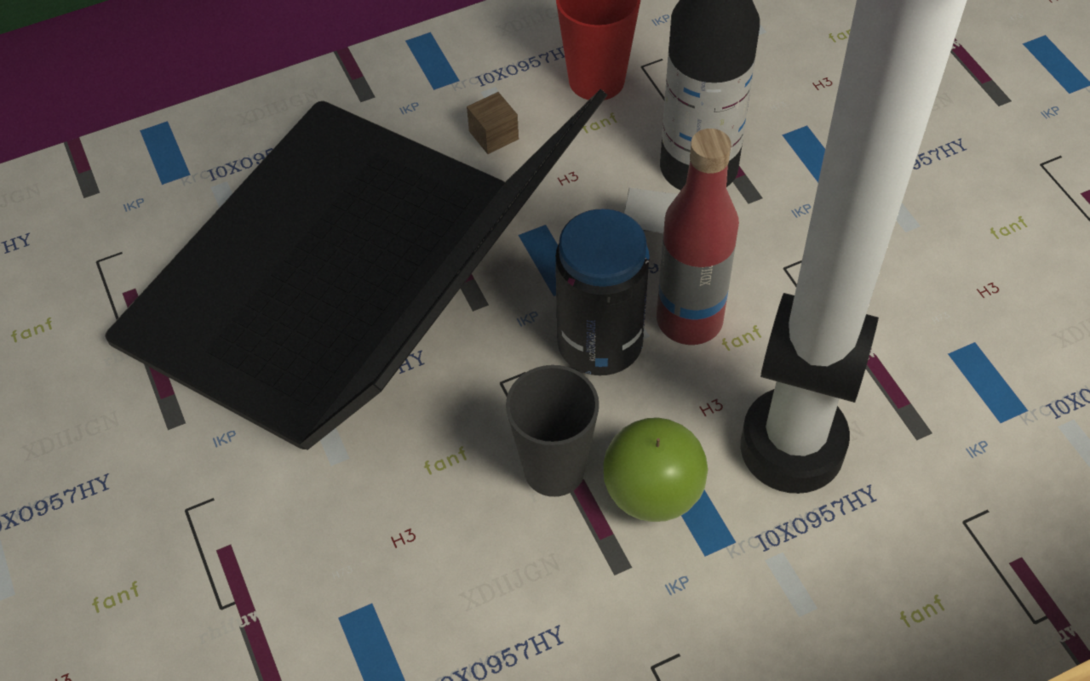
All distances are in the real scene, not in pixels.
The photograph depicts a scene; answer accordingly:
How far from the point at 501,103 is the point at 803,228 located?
12.31 inches

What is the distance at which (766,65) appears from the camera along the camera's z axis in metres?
1.397

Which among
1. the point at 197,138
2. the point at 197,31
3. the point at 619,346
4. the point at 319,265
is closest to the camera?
the point at 619,346

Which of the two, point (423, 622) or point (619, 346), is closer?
point (423, 622)

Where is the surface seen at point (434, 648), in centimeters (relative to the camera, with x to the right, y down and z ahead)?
(-8.5, 23.8, 106.2)

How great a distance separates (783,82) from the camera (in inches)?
54.51

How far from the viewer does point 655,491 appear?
41.79 inches

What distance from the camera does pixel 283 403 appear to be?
117.2 centimetres

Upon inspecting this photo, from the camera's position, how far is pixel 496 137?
132.7 centimetres

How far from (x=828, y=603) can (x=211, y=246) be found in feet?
2.080

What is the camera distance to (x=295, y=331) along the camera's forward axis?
1.213 m

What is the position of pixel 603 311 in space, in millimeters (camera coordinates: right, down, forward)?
(47, -23, 1108)

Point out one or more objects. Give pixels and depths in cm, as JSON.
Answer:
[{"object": "laptop", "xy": [324, 271], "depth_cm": 124.8}, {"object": "bottle", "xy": [698, 246], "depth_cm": 109.5}]

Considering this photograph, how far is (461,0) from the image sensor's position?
255.0 centimetres

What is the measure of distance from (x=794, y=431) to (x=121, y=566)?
548 millimetres

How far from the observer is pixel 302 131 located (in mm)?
1344

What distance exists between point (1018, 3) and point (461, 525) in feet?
2.693

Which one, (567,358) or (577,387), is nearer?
(577,387)
